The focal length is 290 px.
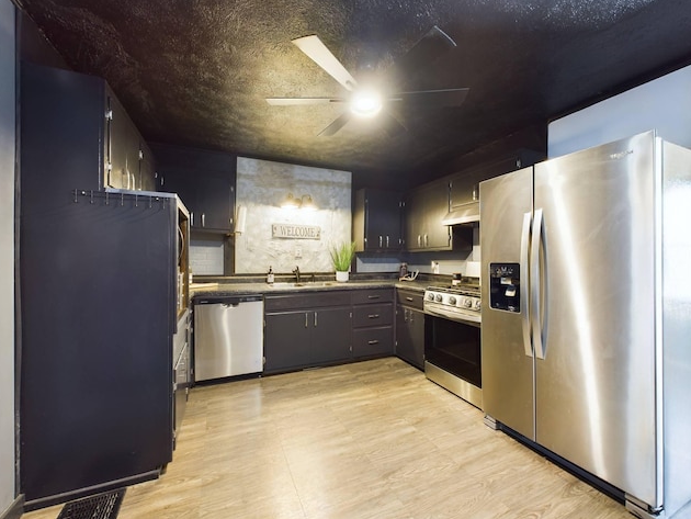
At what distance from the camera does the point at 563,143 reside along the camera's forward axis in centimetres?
252

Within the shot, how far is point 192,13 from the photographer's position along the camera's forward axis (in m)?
1.50

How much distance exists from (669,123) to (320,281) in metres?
3.43

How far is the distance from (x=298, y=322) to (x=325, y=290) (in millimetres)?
454

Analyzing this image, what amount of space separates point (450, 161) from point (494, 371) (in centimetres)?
269

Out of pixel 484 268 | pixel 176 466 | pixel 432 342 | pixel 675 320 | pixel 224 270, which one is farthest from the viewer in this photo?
pixel 224 270

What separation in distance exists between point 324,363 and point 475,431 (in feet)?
5.54

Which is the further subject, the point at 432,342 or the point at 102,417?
the point at 432,342

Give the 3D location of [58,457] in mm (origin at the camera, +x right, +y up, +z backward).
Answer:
(-1489, -1025, -1512)

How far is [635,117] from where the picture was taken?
6.81ft

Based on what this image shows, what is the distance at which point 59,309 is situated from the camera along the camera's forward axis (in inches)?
60.0

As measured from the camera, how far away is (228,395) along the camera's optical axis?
2700mm

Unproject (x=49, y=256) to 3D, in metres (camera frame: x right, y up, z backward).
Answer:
(-1.53, 0.02, -1.51)

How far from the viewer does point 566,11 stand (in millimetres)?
1493

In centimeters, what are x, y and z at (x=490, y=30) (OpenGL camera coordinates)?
(79, 125, -161)

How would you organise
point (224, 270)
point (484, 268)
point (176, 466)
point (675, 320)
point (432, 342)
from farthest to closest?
1. point (224, 270)
2. point (432, 342)
3. point (484, 268)
4. point (176, 466)
5. point (675, 320)

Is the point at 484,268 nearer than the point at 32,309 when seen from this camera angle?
No

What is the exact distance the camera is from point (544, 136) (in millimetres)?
2786

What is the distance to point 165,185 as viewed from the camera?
314cm

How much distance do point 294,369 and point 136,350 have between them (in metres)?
1.82

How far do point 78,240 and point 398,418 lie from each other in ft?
7.97

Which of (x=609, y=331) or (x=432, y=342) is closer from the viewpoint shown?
(x=609, y=331)

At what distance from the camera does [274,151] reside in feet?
11.4
